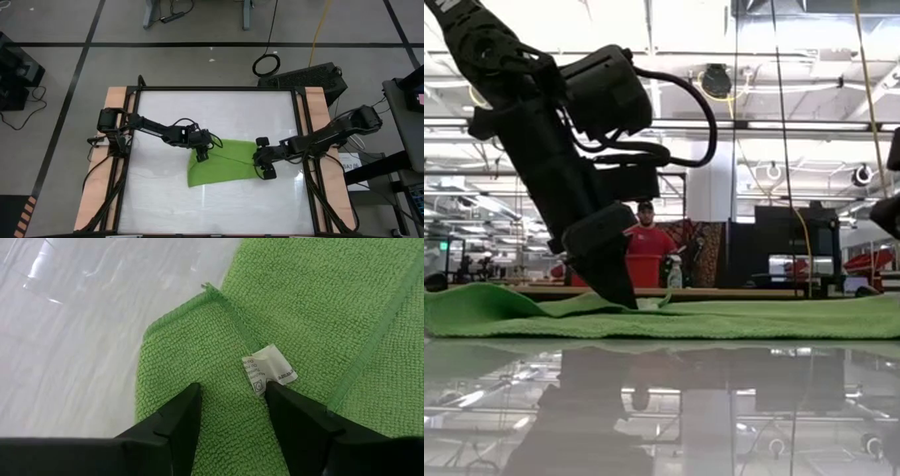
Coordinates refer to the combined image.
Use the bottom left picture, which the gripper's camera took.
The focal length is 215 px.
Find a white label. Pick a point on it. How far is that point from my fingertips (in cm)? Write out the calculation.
Where the fingertips would meet: at (233, 396), depth ≈ 11.0 cm
White label: at (269, 370), depth ≈ 10.8 cm
Forward = object depth − fingertip depth = 10.8 − 11.0 = -0.2 cm
Right of the fingertips ≈ 1.8 cm
Down from the fingertips ≈ -1.3 cm
Straight-line distance = √(forward² + right² + down²) = √((-0.2)² + 1.8² + (-1.3)²) = 2.2 cm
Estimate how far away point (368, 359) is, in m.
0.108
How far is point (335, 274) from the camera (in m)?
0.118
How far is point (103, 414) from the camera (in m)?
0.114
